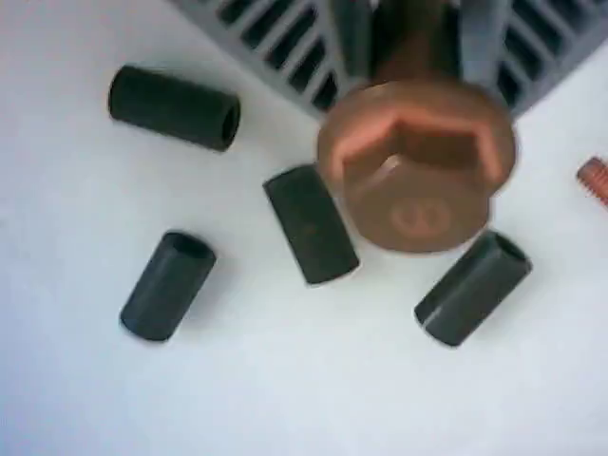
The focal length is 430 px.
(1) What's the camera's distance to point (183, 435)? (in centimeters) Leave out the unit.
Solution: 23.7
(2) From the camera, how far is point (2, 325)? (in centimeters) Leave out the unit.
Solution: 24.6
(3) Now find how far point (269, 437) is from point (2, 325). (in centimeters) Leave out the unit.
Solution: 16.5
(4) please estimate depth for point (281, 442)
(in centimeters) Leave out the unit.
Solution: 24.2
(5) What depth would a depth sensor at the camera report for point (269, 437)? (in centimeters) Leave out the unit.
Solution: 24.2
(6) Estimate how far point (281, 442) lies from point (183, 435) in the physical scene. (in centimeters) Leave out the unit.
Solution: 5.4
